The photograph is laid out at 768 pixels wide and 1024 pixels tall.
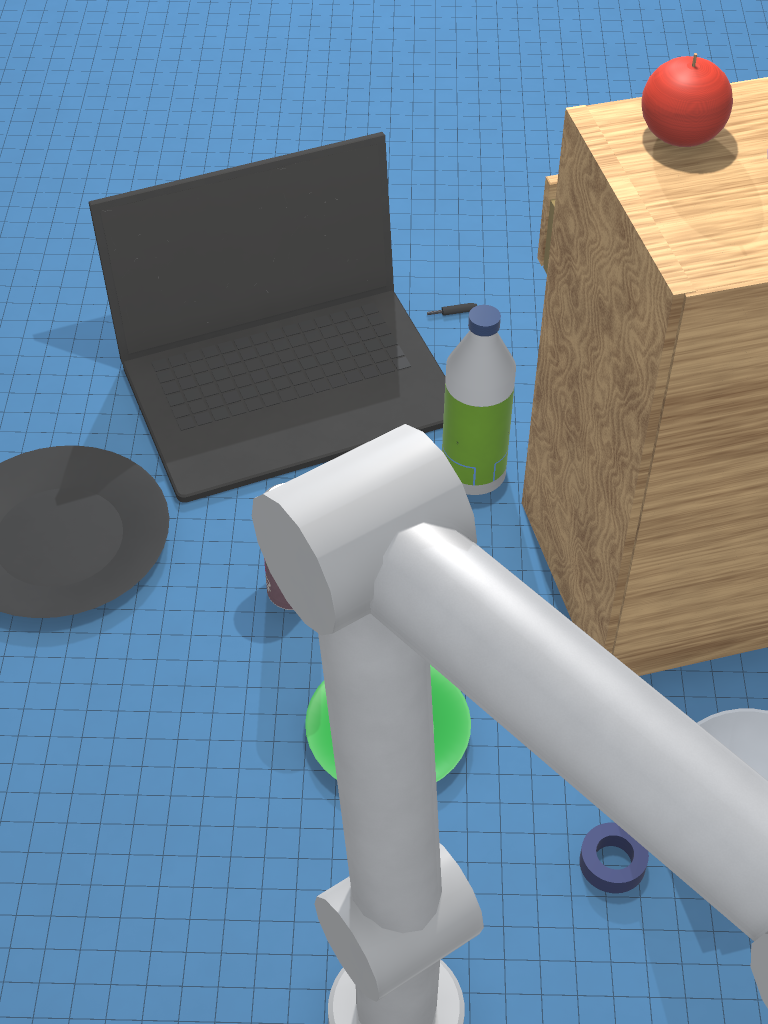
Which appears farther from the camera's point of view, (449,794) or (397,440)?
(449,794)

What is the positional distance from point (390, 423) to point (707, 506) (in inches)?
18.07

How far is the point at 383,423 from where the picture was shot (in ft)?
5.361

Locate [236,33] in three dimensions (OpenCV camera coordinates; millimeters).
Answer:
(-204, -662, 2132)

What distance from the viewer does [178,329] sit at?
169.4 centimetres

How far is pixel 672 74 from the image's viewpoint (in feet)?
3.749

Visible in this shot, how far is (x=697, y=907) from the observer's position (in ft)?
4.232

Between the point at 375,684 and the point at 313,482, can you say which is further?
the point at 375,684

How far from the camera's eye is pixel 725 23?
2154 mm

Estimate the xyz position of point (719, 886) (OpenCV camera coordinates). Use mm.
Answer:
(154, 172, 709)

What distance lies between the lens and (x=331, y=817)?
1.343 metres

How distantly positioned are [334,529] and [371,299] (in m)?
1.030

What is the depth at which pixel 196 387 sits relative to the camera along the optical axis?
5.471ft

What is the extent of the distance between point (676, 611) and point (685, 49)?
1044 mm

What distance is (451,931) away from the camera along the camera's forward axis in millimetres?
1053

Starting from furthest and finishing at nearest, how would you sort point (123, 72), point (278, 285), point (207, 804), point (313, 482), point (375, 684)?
point (123, 72) > point (278, 285) > point (207, 804) > point (375, 684) > point (313, 482)

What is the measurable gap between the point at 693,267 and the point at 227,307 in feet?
2.380
